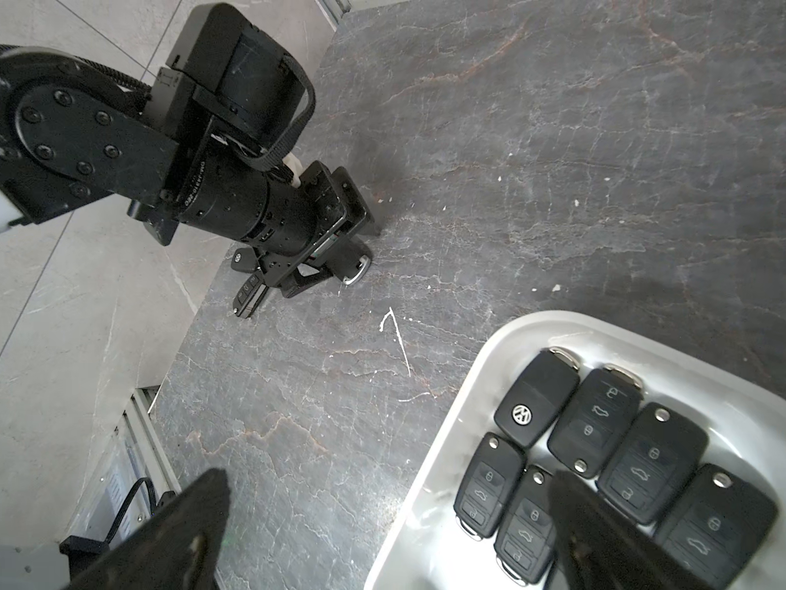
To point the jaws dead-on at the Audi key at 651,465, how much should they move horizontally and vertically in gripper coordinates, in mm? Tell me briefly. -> Move 148 millimeters to the right and 79 millimeters down.
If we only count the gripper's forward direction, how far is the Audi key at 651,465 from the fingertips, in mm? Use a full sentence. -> The remaining forward travel before the fingers are even with the Audi key at 651,465 is 68 millimeters.
